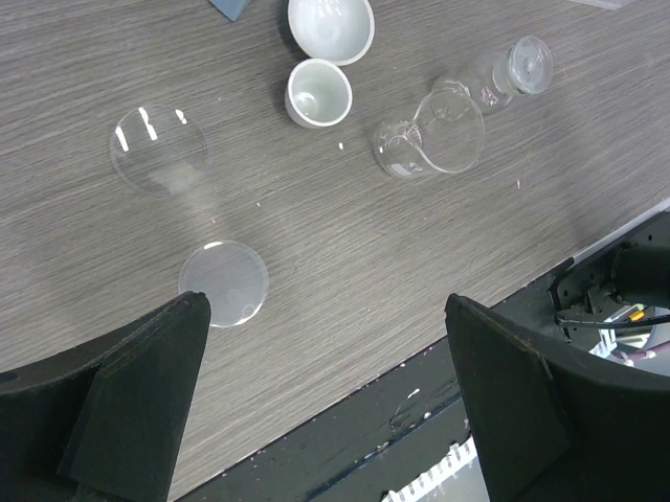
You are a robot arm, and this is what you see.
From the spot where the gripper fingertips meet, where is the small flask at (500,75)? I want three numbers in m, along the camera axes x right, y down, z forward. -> (0.118, -0.141, 0.133)
